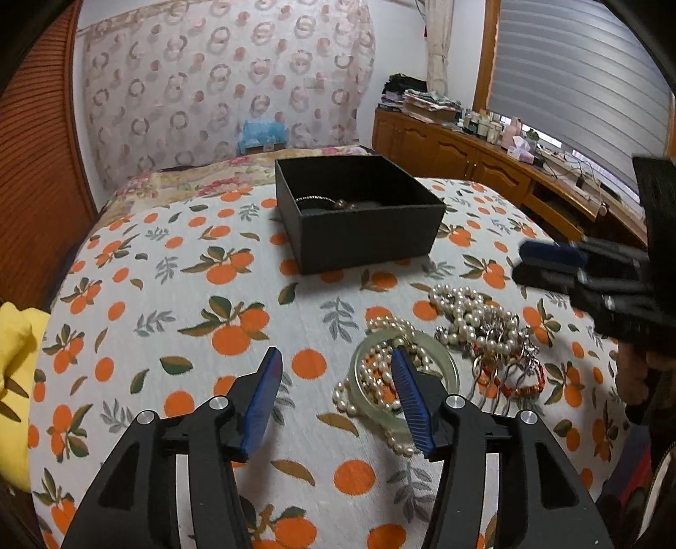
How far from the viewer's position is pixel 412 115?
156.1cm

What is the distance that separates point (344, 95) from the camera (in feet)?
5.494

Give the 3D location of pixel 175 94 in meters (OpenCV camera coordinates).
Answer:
(-1.148, -1.369, 1.184)

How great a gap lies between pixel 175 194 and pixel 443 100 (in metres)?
1.719

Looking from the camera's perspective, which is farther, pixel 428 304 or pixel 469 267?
pixel 469 267

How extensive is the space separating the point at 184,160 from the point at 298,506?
7.084ft

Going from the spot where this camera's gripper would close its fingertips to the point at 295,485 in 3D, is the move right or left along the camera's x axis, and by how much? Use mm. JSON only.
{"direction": "left", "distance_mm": 21}

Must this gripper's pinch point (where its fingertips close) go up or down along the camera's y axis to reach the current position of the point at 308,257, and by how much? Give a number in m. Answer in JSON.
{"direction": "up", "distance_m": 0.057}

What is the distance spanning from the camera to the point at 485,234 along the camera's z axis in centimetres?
28.9

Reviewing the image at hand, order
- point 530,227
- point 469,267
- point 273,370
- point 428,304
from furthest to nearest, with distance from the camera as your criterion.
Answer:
point 530,227 > point 469,267 > point 428,304 > point 273,370

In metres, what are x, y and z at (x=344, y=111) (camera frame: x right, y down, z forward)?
(0.058, -1.440, 1.777)

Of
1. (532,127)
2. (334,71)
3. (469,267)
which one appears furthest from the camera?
(334,71)

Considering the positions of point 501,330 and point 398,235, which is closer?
point 501,330

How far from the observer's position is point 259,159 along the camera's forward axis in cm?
118.3

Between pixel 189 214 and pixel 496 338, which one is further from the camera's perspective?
pixel 189 214

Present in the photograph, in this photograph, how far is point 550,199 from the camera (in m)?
0.938

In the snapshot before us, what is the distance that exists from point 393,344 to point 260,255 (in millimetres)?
137

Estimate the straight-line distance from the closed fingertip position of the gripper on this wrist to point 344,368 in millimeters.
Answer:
29

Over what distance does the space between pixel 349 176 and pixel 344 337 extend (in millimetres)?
195

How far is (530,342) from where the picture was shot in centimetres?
16.0

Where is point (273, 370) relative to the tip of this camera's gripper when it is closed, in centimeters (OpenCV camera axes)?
(-2.7, 0.1, -2.5)

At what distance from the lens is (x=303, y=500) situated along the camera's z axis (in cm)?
9.7

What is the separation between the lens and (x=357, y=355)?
0.496 ft

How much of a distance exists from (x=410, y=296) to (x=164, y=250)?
9.37 inches

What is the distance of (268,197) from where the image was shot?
0.296m

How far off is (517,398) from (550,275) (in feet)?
0.293

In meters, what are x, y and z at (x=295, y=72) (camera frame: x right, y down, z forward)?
(-0.319, -1.626, 1.440)
